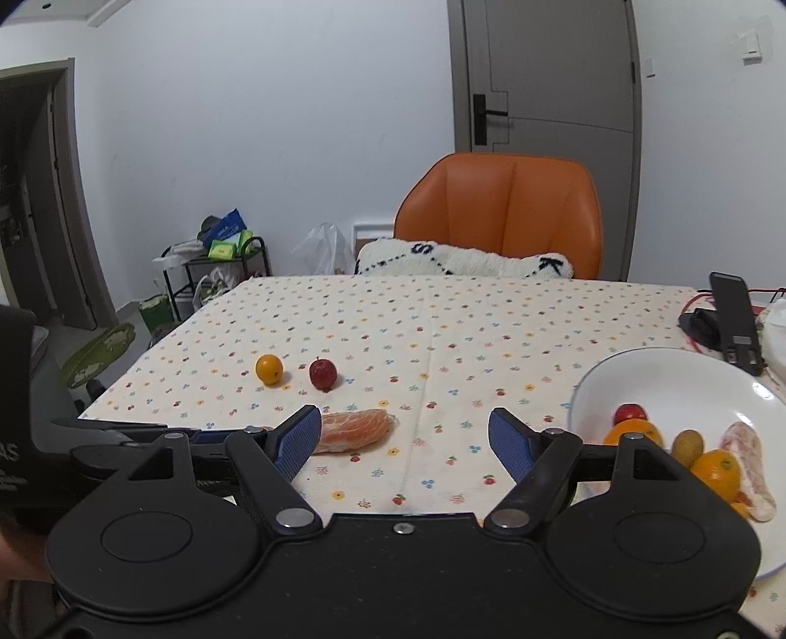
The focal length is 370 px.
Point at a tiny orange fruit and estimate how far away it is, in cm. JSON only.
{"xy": [268, 367], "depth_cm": 30.0}
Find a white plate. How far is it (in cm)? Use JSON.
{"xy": [683, 389], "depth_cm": 22.9}
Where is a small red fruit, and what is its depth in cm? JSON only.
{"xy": [629, 411], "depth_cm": 20.7}
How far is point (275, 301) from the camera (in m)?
0.468
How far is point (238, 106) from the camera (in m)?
1.510
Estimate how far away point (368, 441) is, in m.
0.235
